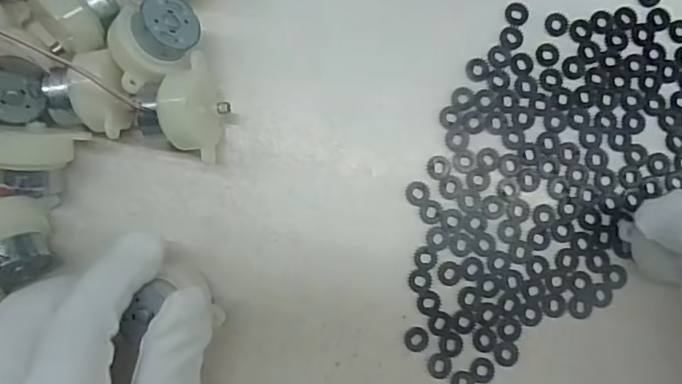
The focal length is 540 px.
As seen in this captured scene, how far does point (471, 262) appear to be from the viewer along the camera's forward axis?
9.36 inches

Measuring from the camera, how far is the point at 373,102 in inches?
9.53

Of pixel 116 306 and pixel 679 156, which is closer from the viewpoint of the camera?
pixel 116 306

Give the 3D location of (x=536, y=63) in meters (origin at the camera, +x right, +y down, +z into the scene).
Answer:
(0.089, -0.058, 0.245)

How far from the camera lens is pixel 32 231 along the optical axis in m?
0.217

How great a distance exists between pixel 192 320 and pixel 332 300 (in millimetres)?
65

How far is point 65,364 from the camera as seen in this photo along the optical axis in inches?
6.99

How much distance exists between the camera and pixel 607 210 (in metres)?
0.241

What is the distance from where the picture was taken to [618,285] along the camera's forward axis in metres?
0.238

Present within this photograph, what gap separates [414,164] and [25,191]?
6.28 inches

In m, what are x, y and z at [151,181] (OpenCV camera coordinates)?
(-0.083, -0.004, 0.236)

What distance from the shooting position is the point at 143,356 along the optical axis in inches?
7.61

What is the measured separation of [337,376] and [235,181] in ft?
0.314

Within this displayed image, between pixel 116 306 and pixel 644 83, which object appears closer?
pixel 116 306

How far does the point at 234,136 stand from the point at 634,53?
0.606 ft

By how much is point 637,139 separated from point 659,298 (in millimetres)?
71

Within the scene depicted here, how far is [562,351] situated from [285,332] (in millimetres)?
121

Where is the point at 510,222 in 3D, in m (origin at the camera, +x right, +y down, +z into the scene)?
(0.075, 0.013, 0.239)

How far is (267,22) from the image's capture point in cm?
24.2

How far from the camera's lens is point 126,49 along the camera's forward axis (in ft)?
0.707

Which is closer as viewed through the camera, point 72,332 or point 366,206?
point 72,332
